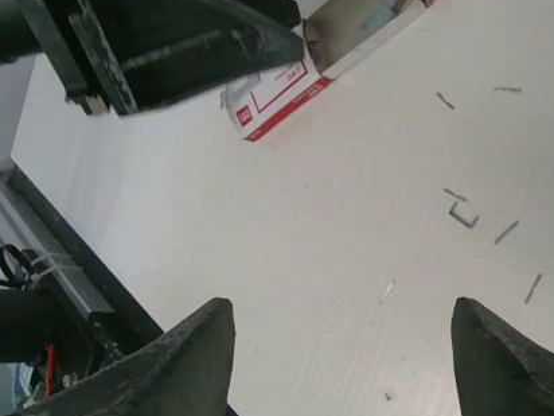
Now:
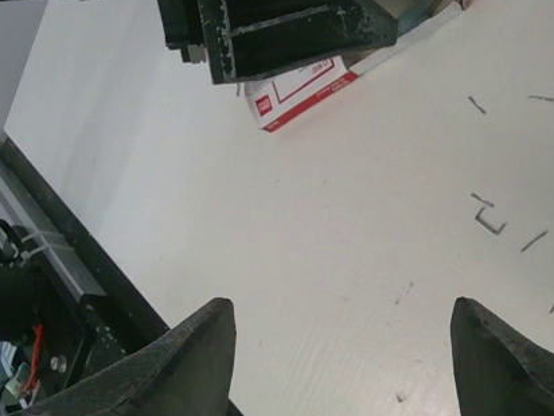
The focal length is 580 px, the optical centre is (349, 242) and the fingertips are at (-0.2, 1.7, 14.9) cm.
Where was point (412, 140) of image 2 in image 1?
[386, 139]
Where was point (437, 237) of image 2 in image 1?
[415, 234]
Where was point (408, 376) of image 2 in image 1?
[395, 374]
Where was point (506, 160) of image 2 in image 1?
[476, 154]
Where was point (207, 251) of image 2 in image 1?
[201, 262]
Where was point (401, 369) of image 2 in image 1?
[388, 367]
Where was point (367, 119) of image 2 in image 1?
[343, 122]
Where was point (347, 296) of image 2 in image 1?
[334, 299]
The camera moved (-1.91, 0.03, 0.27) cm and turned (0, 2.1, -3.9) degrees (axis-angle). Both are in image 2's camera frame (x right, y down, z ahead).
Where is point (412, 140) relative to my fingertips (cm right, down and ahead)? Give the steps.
Same point in image 1: (386, 139)
Lens distortion: small
Without the rotation = (386, 139) rotated by (0, -2.1, 3.9) degrees = (372, 141)
Shift in x = 372 - 412 = -40 px
Pixels from centre = 372 - 349 = 23 px
Depth = (focal length * move right - pixels from centre * move ahead) / shift = (580 * (-1.91) - 23 * 0.27) / (-40) = (-1107.8 - 6.21) / (-40) = -1114.01 / (-40) = 27.9 cm
Right of the camera = (x - centre x) * depth / focal length = (412 - 349) * 27.9 / 580 = 3.0 cm
Down from the camera = (y - centre y) * depth / focal length = (140 - 242) * 27.9 / 580 = -4.9 cm
Offset = (right, down, depth) - fingertips = (3.0, -4.9, 27.9) - (-0.2, 1.7, 14.9) = (3.2, -6.6, 13.0) cm
Would closing now pinch that exact spot? no
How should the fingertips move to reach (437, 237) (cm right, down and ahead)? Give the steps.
Same point in image 1: (415, 234)
Lens distortion: small
Without the rotation = (415, 234) rotated by (0, -2.1, 3.9) degrees = (394, 238)
Shift in x = 394 - 437 = -43 px
Pixels from centre = 394 - 349 = 45 px
Depth = (focal length * move right - pixels from centre * move ahead) / shift = (580 * (-1.91) - 45 * 0.27) / (-43) = (-1107.8 - 12.15) / (-43) = -1119.95 / (-43) = 26.0 cm
Right of the camera = (x - centre x) * depth / focal length = (437 - 349) * 26.0 / 580 = 3.9 cm
Down from the camera = (y - centre y) * depth / focal length = (237 - 242) * 26.0 / 580 = -0.2 cm
Offset = (right, down, depth) - fingertips = (3.9, -0.2, 26.0) - (-0.2, 1.7, 14.9) = (4.1, -1.9, 11.1) cm
Would closing now pinch that exact spot? no
